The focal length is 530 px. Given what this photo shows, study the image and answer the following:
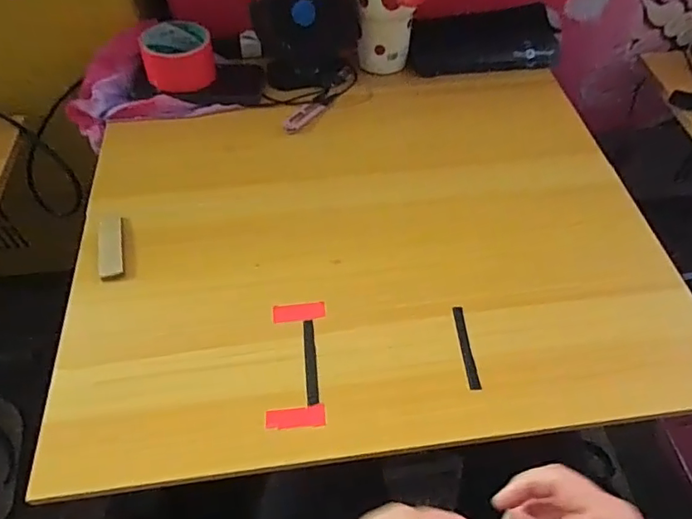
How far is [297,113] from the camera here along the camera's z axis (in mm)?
682

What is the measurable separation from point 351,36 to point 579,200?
0.38m

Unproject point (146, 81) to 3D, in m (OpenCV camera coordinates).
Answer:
(-0.261, -0.231, 0.712)

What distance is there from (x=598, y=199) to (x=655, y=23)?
0.47 m

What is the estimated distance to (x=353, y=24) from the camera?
71.9 centimetres

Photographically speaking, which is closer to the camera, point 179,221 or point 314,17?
point 179,221

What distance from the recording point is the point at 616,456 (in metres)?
0.94

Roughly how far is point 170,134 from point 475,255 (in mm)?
390

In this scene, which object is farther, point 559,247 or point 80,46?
point 80,46

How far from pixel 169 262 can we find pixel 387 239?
225 millimetres

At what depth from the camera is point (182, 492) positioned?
0.85 meters

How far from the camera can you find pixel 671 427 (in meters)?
0.91

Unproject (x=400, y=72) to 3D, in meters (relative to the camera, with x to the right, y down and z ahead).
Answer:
(0.077, -0.260, 0.754)

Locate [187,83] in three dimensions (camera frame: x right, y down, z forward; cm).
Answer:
(-20.9, -23.2, 71.9)

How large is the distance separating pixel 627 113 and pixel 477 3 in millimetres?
365

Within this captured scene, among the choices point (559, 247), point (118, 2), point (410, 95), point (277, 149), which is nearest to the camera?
point (559, 247)

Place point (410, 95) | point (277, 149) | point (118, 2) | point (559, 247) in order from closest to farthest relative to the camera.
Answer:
point (559, 247)
point (277, 149)
point (410, 95)
point (118, 2)

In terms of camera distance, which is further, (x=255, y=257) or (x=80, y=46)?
(x=80, y=46)

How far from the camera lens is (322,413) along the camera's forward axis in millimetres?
435

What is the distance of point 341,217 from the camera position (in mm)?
570

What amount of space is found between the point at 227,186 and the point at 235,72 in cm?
18.6

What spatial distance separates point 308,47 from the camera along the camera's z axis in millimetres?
710

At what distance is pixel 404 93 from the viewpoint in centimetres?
72.9
